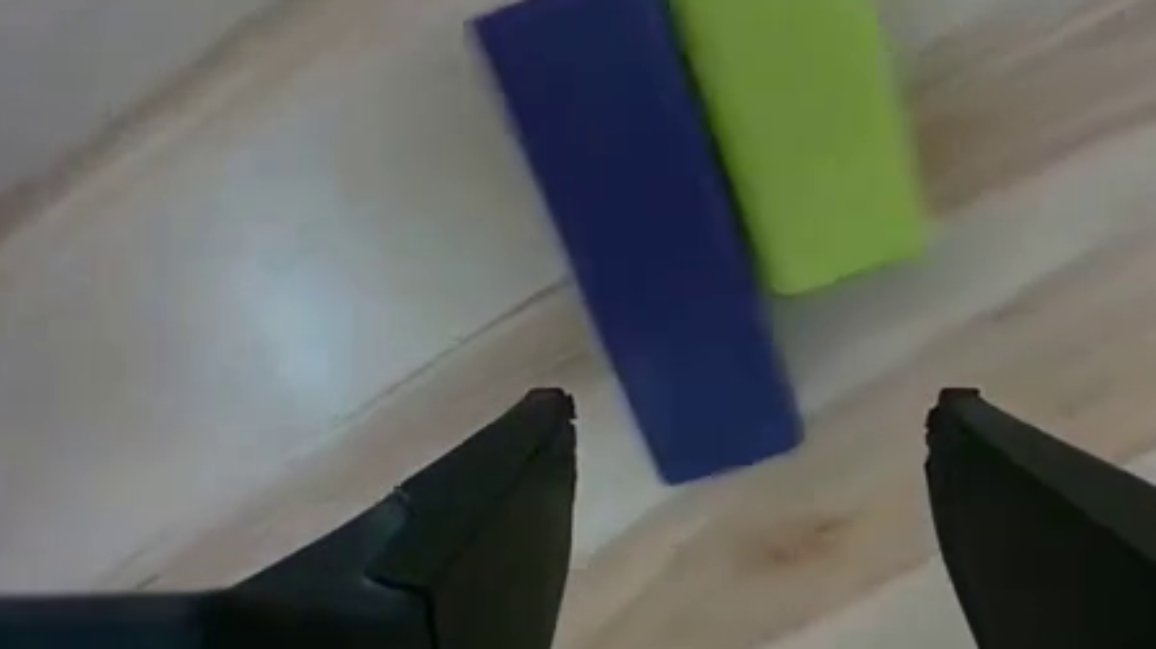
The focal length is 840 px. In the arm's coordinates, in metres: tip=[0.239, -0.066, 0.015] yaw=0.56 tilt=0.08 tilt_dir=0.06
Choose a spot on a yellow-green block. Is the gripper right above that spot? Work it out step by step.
Yellow-green block: at (777, 37)
Where the gripper would land: (738, 367)
Offset right in the image ≈ 0.004 m
Offset up in the image ≈ 0.047 m
Image right, in the arm's axes = (cos(yaw), sin(yaw)) = (cos(0.56), sin(0.56)) = (0.847, 0.531)
Image up, in the arm's axes = (-sin(yaw), cos(yaw)) = (-0.531, 0.847)
Move = offset right · image right + offset up · image up = 0.004 · (0.847, 0.531) + 0.047 · (-0.531, 0.847) = (-0.022, 0.042) m
Target = tip + move = (0.239, -0.066) + (-0.022, 0.042) = (0.217, -0.024) m
Distance to move = √((-0.022)² + 0.042²) = 0.047 m
Lined up (within 0.02 m)? 0.047 ≥ 0.02, so no
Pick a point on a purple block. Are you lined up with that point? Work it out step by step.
Purple block: at (629, 205)
Where the gripper would land: (738, 367)
Offset right in the image ≈ -0.015 m
Offset up in the image ≈ 0.025 m
Image right, in the arm's axes = (cos(yaw), sin(yaw)) = (cos(0.56), sin(0.56)) = (0.847, 0.531)
Image up, in the arm's axes = (-sin(yaw), cos(yaw)) = (-0.531, 0.847)
Move = offset right · image right + offset up · image up = -0.015 · (0.847, 0.531) + 0.025 · (-0.531, 0.847) = (-0.026, 0.013) m
Target = tip + move = (0.239, -0.066) + (-0.026, 0.013) = (0.213, -0.053) m
Distance to move = √((-0.026)² + 0.013²) = 0.029 m
Lined up (within 0.02 m)? 0.029 ≥ 0.02, so no
